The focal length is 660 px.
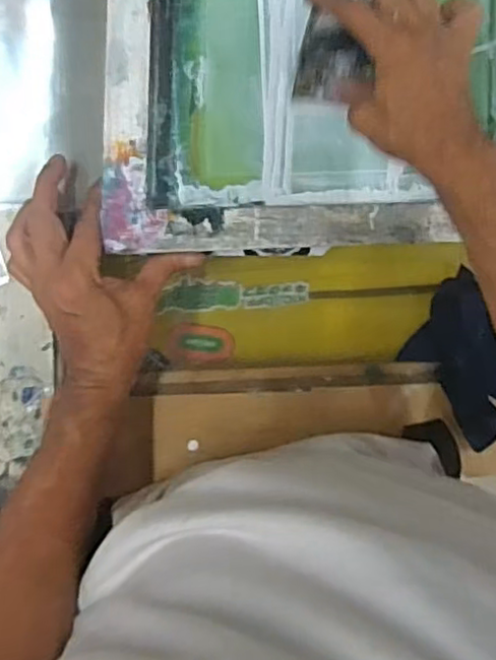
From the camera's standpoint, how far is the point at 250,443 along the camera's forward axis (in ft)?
1.796

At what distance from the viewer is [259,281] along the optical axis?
569 millimetres

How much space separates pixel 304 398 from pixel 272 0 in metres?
0.314

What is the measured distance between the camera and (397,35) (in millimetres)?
397

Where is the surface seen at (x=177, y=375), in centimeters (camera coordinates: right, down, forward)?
(-5.5, 3.1, 54.1)

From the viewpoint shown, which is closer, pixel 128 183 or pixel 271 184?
pixel 128 183

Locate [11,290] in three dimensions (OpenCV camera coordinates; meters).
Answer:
(-0.178, -0.033, 0.509)

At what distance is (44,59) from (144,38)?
10.3cm

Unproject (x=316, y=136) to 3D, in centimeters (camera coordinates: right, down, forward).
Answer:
(5.5, -15.5, 50.4)

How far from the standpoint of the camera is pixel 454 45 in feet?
1.355

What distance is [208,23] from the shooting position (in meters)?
0.474

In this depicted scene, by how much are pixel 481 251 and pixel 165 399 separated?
10.33 inches

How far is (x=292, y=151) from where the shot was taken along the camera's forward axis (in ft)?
1.647

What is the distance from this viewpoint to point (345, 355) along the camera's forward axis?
23.32 inches

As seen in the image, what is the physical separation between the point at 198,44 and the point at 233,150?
0.087m

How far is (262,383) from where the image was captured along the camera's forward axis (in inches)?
21.45

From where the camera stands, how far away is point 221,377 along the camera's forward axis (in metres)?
0.546

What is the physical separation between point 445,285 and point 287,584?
0.983ft

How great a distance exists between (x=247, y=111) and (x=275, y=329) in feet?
0.631
